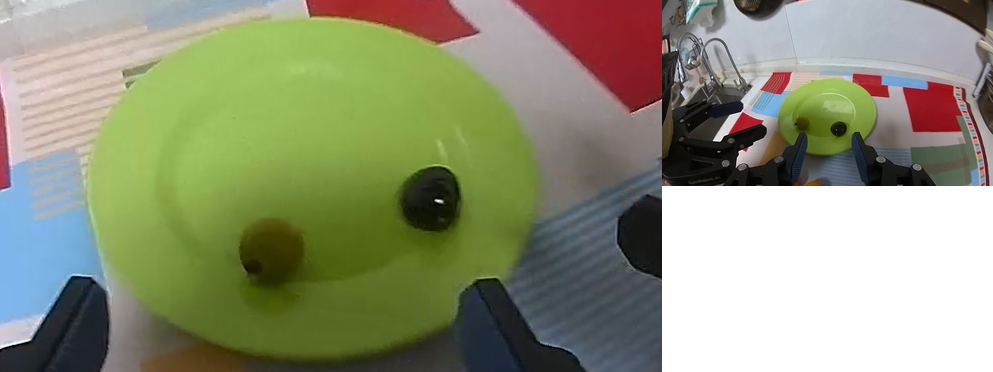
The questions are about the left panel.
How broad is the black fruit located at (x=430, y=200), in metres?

Just about 0.028 m.

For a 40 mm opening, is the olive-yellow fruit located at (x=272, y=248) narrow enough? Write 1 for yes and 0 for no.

1

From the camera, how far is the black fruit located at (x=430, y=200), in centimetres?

It's 26.3 cm away.

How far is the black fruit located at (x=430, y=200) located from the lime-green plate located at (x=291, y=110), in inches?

Estimated: 4.1 in.

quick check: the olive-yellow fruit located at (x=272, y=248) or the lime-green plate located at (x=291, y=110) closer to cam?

The olive-yellow fruit, by the look of it.

